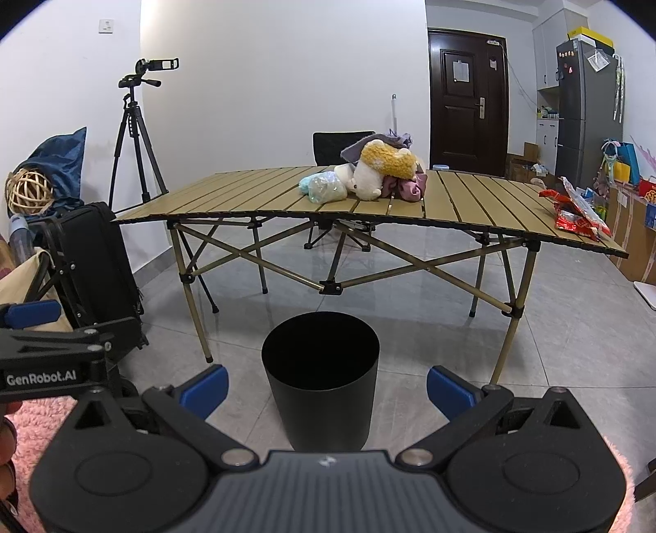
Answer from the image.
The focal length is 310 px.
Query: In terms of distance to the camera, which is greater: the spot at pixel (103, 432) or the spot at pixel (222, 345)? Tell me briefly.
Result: The spot at pixel (222, 345) is more distant.
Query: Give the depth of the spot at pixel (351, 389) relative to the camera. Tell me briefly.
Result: About 18.7 inches from the camera.
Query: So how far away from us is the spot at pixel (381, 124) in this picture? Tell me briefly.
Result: I'd estimate 72.0 inches.
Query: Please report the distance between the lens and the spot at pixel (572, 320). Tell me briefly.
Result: About 37.3 inches from the camera.
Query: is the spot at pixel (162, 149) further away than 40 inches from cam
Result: Yes.
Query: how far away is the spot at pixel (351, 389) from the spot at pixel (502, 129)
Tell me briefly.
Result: About 173.7 inches, straight-line.
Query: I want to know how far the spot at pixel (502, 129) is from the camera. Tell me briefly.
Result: Estimated at 128.3 inches.
